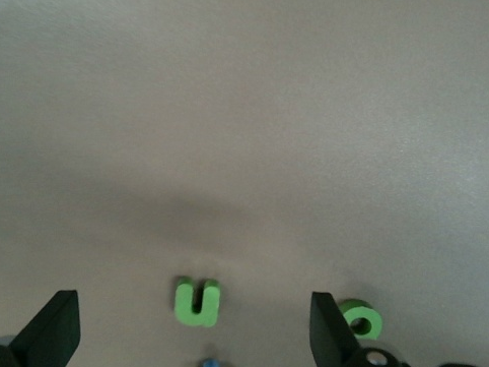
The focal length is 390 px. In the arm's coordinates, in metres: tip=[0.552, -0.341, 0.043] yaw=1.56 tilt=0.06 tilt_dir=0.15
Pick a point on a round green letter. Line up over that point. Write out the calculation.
Round green letter: at (360, 320)
Spot straight below the gripper: (199, 266)
Gap right in the picture ≈ 0.089 m
Gap up in the picture ≈ -0.033 m
Picture right, in the arm's axes = (cos(yaw), sin(yaw)) = (cos(1.56), sin(1.56)) = (0.011, 1.000)
Picture up, in the arm's axes = (-sin(yaw), cos(yaw)) = (-1.000, 0.011)
Move = gap right × picture right + gap up × picture up = 0.089 × (0.011, 1.000) + (-0.033) × (-1.000, 0.011) = (0.034, 0.089) m
Goal = tip + move = (0.552, -0.341) + (0.034, 0.089) = (0.586, -0.252) m
Distance to move = √(0.034² + 0.089²) = 0.095 m
Lined up before the move (within 0.02 m)? 0.095 ≥ 0.02, so no
